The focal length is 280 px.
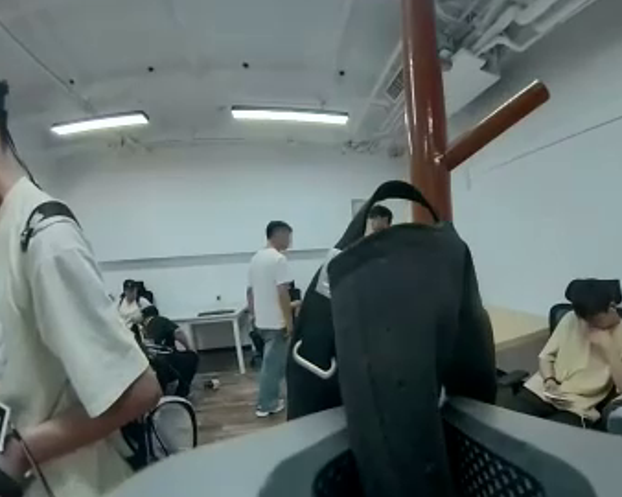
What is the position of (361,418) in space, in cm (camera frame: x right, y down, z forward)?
(1.2, 5.2, 7.7)

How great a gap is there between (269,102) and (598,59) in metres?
3.40

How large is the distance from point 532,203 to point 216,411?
3.32 metres

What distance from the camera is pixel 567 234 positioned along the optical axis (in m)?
1.38

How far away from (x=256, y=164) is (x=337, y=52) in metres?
2.00

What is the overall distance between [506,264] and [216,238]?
3.65m

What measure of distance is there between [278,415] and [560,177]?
9.836 feet

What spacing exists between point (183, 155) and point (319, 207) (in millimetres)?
2062

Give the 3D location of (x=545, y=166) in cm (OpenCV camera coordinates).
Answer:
(169.7, -67.4, 154.3)

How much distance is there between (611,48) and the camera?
2.785 feet

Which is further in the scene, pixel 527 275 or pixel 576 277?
pixel 527 275

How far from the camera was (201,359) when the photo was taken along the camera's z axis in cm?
389.4

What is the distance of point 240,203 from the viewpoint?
409.1cm

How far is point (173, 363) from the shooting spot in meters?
2.93

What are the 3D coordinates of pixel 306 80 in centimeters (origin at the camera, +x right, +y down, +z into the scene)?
(-15.2, -185.7, 296.6)

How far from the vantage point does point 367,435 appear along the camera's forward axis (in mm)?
75

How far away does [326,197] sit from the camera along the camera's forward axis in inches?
167.18

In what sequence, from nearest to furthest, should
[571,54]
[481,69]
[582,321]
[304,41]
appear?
[582,321] → [571,54] → [481,69] → [304,41]

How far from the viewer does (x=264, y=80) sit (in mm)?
2969

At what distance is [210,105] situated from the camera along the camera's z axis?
3.40 metres

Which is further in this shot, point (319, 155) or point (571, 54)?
point (319, 155)

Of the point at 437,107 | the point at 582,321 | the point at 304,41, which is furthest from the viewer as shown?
the point at 304,41

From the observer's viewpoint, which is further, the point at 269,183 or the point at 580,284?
the point at 269,183
